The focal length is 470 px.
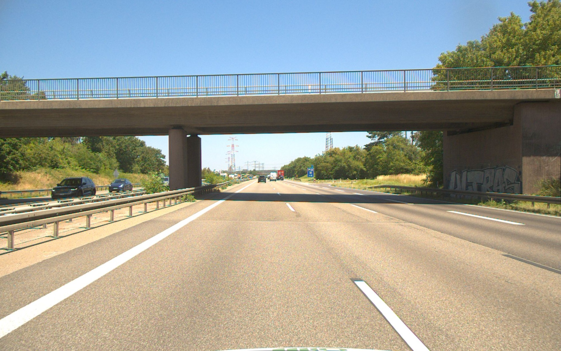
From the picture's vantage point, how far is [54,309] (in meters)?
5.35

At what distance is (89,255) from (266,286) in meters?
4.13

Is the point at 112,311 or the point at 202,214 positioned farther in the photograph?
the point at 202,214

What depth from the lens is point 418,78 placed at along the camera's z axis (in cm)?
2786

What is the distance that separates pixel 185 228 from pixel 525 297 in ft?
32.1

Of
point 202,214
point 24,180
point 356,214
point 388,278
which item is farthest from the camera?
point 24,180

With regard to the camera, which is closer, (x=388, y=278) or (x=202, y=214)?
(x=388, y=278)

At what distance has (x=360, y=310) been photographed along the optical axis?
5.43 metres

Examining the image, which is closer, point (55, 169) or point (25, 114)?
point (25, 114)

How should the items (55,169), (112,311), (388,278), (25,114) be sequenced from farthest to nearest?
1. (55,169)
2. (25,114)
3. (388,278)
4. (112,311)

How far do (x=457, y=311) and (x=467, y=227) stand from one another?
35.1ft

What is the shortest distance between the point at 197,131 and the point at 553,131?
79.4ft

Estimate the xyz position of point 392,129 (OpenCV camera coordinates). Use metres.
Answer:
(8.55, -3.24, 37.41)

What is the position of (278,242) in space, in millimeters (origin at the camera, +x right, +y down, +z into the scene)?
(-164, 1573, 11123)

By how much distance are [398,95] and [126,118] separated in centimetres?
1735

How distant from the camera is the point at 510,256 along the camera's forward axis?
960 cm

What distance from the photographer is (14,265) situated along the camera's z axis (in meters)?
7.81

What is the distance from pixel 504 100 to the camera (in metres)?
27.8

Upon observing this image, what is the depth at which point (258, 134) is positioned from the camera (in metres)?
39.5

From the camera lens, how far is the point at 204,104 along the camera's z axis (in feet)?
94.0

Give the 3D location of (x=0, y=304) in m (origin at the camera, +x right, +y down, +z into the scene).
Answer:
(-3.30, 1.46, 5.46)

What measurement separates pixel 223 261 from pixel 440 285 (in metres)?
3.75

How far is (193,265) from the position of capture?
8.02 meters
